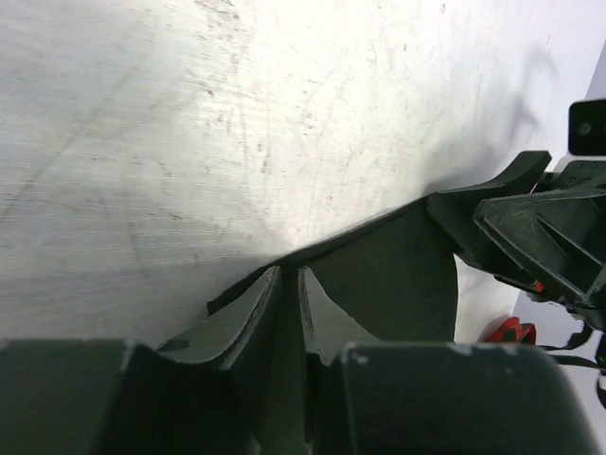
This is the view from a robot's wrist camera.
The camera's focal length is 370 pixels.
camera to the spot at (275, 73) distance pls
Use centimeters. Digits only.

13.3

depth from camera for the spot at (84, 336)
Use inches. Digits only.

4.2

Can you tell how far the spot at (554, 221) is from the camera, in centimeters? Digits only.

20.9

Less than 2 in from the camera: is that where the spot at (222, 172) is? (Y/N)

N

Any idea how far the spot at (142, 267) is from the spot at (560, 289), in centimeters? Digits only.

21.9

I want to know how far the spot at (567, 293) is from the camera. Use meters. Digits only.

0.208

